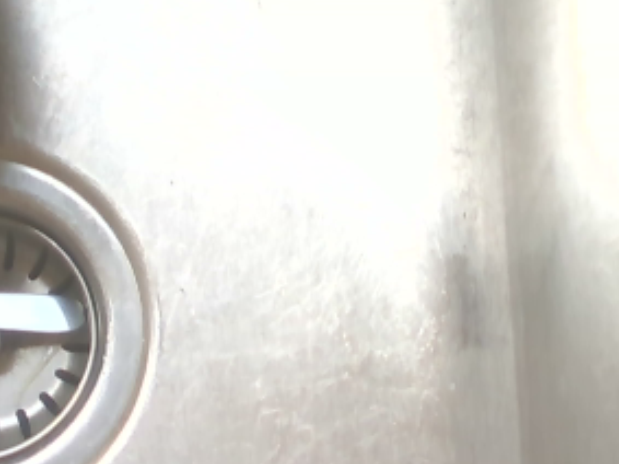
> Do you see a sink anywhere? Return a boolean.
True
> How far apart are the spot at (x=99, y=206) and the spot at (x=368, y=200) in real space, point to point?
3.2 inches
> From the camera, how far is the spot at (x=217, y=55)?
16.2 inches
